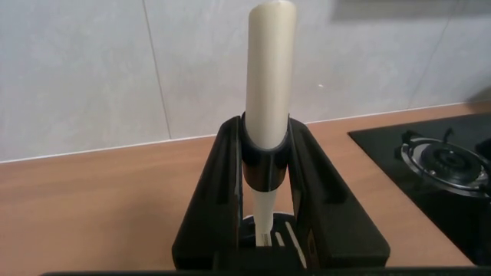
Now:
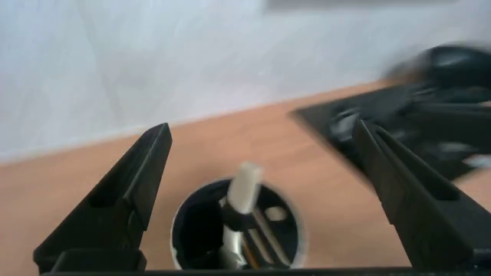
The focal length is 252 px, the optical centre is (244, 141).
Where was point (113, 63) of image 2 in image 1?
[168, 70]
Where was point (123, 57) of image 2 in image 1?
[178, 65]
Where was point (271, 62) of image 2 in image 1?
[335, 75]
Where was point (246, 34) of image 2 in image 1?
[310, 44]
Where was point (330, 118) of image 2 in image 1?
[402, 143]
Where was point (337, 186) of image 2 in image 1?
[410, 230]
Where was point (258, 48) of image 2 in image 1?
[321, 59]
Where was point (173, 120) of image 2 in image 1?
hidden
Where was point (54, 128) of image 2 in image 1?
[109, 130]
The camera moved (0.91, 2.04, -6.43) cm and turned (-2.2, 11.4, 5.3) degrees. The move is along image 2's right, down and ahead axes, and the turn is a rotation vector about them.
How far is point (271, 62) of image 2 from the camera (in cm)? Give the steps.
Same point in image 1: (335, 75)
Lens distortion: small
With the camera's turn undone = (335, 75) rotated by (2.2, -11.4, -5.3) degrees = (276, 62)
Parallax in x = 276 - 271 = 5 px, too small to triangulate
Depth by eye ≈ 82.2 cm
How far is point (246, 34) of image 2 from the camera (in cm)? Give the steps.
Same point in image 1: (310, 44)
Lens distortion: small
With the camera's turn undone = (310, 44) rotated by (2.2, -11.4, -5.3) degrees = (250, 32)
Parallax in x = 250 - 246 = 4 px, too small to triangulate
Depth by eye ≈ 72.5 cm
